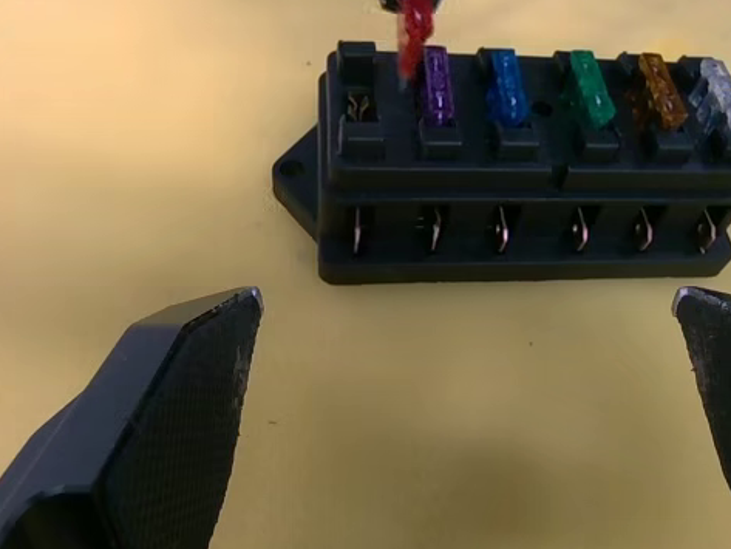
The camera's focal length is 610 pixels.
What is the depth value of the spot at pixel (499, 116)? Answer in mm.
Roughly 128 mm.
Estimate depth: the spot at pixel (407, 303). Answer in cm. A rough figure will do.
14 cm or so.
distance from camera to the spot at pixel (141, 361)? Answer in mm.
Approximately 72 mm.
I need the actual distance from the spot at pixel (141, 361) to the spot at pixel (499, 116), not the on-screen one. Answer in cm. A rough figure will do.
About 9 cm apart.
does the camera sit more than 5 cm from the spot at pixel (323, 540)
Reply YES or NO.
YES.
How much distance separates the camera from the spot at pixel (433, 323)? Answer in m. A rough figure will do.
Roughly 0.14 m from the viewpoint.
